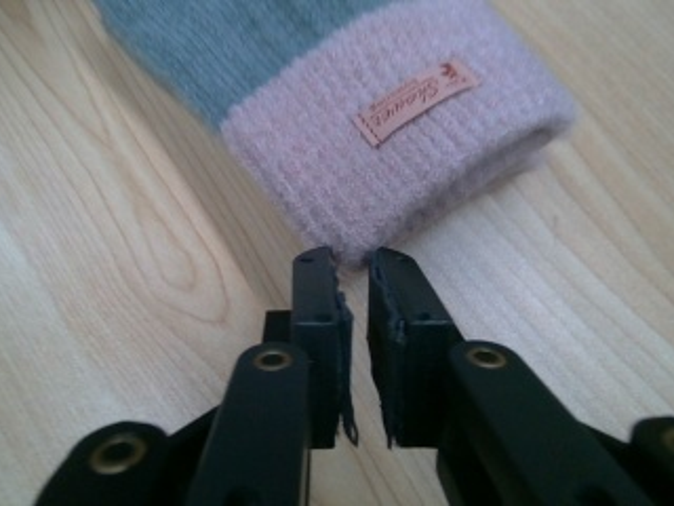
So how far is point (x=432, y=114) from point (x=375, y=207) (inches)? Round it.
approx 1 inch
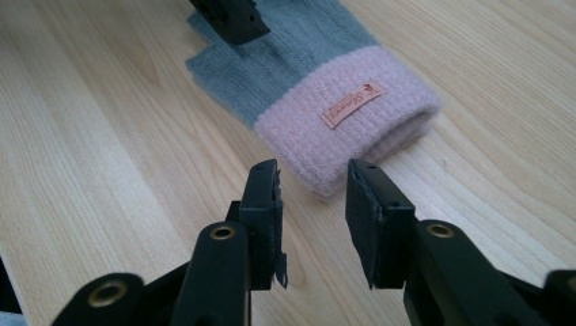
So how far is point (x=159, y=186) from point (x=21, y=158) (inches)? Round it.
approx 4 inches
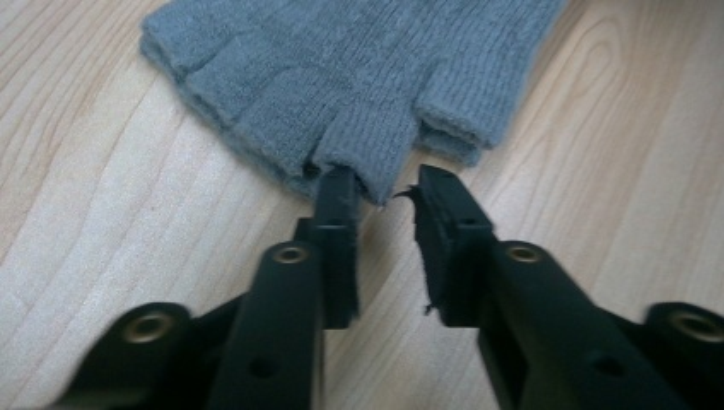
So how far is point (x=403, y=296) from point (x=52, y=77) (inches)? Round it.
approx 5 inches
